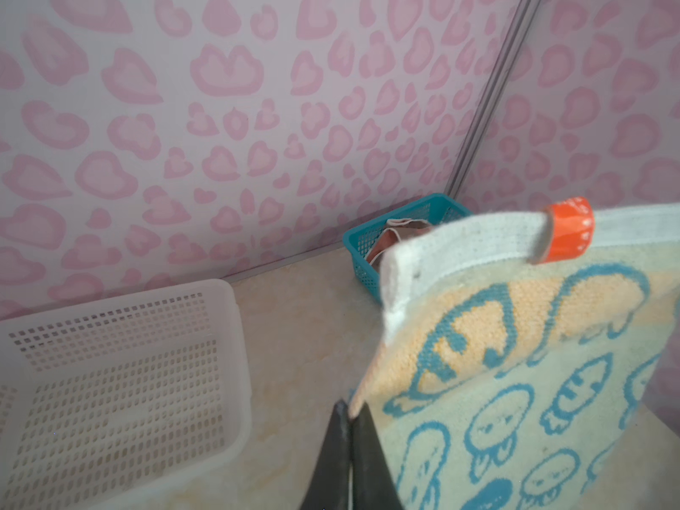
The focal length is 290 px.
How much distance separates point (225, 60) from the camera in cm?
41.4

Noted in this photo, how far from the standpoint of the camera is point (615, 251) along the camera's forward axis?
0.372 feet

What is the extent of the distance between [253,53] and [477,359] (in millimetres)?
478

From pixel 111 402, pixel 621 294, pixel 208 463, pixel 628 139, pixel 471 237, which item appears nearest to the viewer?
pixel 471 237

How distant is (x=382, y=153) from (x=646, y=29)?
0.47 meters

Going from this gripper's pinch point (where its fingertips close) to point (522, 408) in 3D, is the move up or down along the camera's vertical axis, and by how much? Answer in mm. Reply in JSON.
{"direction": "down", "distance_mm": 28}

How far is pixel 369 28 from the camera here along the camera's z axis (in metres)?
0.48

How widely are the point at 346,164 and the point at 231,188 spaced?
9.55 inches

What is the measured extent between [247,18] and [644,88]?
2.148 ft

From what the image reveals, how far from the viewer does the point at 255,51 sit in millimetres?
424

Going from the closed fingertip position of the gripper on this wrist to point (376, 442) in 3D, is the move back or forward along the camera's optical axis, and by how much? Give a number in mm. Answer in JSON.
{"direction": "back", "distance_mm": 20}

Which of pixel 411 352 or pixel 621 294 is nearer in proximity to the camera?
pixel 411 352

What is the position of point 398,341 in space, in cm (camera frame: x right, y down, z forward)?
(1.9, 2.6, 9.2)

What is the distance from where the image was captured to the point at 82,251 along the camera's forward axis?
478 mm

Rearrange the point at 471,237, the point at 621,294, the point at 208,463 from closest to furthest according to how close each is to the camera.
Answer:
1. the point at 471,237
2. the point at 621,294
3. the point at 208,463

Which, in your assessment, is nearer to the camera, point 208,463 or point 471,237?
point 471,237

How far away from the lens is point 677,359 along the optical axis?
0.52 m

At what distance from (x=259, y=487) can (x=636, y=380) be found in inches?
17.21

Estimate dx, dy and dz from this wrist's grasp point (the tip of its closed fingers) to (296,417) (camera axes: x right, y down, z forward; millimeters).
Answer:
(-71, 194, 369)

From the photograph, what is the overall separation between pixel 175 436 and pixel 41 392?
21.8 centimetres

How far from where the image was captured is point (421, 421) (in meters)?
0.12

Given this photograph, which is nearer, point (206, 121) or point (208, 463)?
point (208, 463)

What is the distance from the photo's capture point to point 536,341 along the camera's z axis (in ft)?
0.40

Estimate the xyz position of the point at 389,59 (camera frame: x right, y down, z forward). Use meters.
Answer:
(0.093, -0.339, 0.525)

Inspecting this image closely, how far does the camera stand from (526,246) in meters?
0.09

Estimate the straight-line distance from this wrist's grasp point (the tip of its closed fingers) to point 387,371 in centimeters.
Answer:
2.0

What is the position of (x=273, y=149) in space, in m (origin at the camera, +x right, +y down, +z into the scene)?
(-0.120, -0.180, 0.528)
